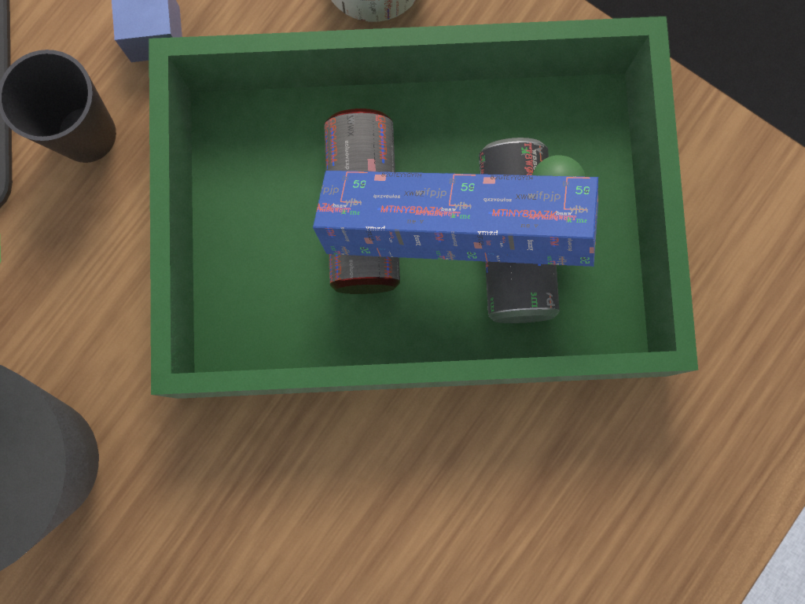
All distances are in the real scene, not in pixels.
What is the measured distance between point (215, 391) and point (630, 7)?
96.6 cm

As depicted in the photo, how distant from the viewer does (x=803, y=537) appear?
5.189ft

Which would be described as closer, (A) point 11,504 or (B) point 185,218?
(A) point 11,504

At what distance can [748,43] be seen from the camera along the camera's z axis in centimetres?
121.6

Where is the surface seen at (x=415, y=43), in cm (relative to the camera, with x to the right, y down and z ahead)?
(0.9, -18.9, 66.3)

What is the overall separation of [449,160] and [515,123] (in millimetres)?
61

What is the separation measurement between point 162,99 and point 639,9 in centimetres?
87.7

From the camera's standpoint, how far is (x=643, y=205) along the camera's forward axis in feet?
2.290

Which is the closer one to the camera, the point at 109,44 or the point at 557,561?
the point at 557,561

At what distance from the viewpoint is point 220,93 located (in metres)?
0.732

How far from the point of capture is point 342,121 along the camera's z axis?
0.677 meters

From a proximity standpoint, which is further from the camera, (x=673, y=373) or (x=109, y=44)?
(x=109, y=44)

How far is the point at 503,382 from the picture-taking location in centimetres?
68.2

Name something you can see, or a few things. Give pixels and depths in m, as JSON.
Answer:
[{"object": "cup", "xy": [56, 104], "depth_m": 0.710}, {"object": "cube", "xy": [144, 24], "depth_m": 0.698}]

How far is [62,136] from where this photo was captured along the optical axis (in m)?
0.641

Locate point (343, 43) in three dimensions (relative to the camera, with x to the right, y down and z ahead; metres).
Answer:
(-0.043, -0.189, 0.663)

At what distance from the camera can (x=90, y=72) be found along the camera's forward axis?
2.421 feet

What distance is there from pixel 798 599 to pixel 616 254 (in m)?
1.140
